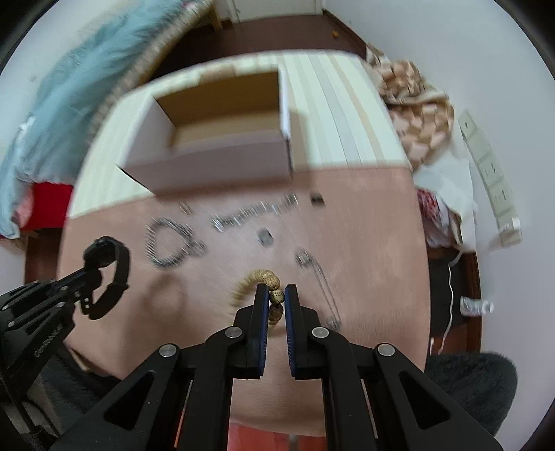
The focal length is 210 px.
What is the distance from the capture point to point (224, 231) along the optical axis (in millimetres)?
219

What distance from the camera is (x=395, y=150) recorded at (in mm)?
224

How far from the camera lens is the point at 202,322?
19.5cm

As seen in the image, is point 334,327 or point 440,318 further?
point 440,318

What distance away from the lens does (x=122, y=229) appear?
0.780ft

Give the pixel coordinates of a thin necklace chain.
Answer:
(323, 278)

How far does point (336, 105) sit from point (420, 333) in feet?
1.00

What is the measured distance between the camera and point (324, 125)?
24.3 centimetres

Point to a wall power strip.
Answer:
(493, 177)

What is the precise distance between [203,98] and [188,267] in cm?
21.6

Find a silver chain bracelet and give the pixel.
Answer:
(167, 243)

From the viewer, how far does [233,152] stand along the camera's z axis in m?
0.18

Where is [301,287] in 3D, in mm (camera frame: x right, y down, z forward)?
(24, 48, 195)

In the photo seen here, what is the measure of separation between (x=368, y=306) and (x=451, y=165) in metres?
0.64

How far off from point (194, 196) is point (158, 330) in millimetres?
160

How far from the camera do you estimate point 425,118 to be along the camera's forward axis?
482 millimetres

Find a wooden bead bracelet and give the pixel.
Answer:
(267,278)

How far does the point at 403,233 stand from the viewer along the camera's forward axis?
0.20m

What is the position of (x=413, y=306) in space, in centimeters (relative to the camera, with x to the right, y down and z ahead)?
(14.0, 7.1, 17.6)

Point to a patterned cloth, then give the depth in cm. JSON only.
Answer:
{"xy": [413, 104], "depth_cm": 50.3}

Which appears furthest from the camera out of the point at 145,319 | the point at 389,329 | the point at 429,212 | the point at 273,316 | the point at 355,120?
the point at 429,212

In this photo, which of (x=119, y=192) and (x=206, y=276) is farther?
(x=119, y=192)
